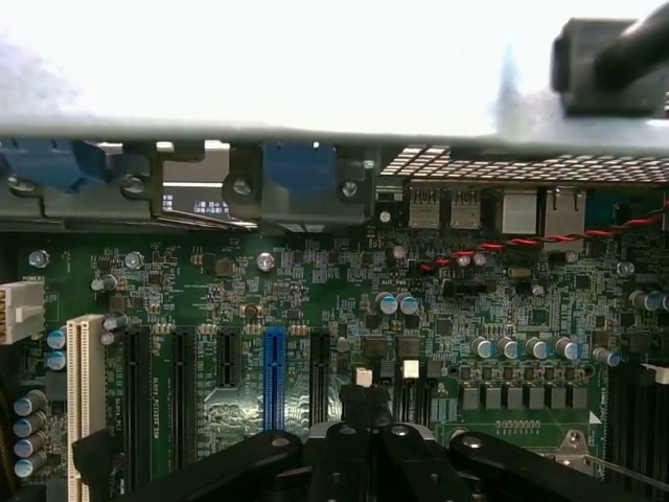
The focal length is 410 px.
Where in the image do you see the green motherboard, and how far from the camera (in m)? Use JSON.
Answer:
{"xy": [314, 293], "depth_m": 0.189}

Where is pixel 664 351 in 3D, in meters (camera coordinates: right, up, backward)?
(0.160, -0.046, -0.197)

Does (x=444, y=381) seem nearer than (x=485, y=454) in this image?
No

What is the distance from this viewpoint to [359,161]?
0.079m

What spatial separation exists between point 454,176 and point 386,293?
64mm

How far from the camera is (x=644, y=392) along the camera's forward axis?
194mm

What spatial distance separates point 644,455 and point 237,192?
233mm

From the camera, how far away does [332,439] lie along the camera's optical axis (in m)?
0.099

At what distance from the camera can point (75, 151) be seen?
64 millimetres

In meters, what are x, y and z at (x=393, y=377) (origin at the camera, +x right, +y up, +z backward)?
(0.025, -0.051, -0.173)

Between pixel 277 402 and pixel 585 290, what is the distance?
6.07 inches

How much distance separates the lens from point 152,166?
0.254ft

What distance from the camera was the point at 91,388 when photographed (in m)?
0.173

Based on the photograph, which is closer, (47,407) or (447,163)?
(447,163)

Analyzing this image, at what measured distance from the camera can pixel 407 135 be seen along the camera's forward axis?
0.127ft

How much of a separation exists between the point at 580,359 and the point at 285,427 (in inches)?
5.67

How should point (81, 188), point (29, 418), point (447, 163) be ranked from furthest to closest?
point (29, 418) → point (447, 163) → point (81, 188)

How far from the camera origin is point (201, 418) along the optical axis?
0.619ft
